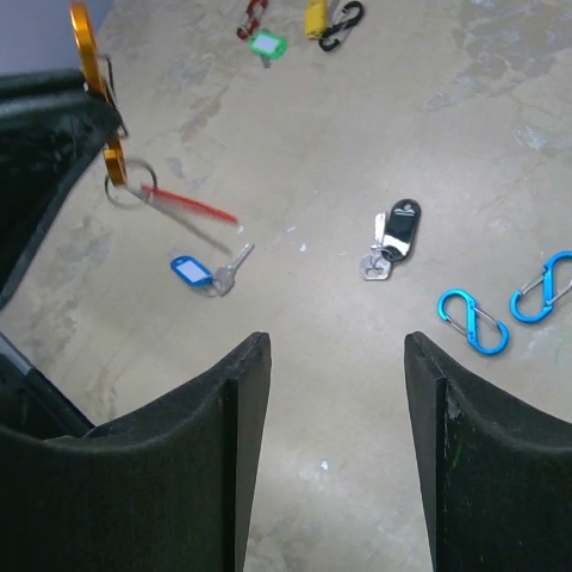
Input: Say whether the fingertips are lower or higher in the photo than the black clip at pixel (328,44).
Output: lower
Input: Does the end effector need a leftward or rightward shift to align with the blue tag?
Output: left
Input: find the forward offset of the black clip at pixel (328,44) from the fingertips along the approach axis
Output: 355 mm
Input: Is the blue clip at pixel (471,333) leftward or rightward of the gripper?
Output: right
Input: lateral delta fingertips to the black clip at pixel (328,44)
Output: left: 9 mm
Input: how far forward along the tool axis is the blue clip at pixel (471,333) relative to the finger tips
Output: 81 mm
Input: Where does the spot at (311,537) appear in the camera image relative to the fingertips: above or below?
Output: below
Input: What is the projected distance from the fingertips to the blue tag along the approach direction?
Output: 199 mm
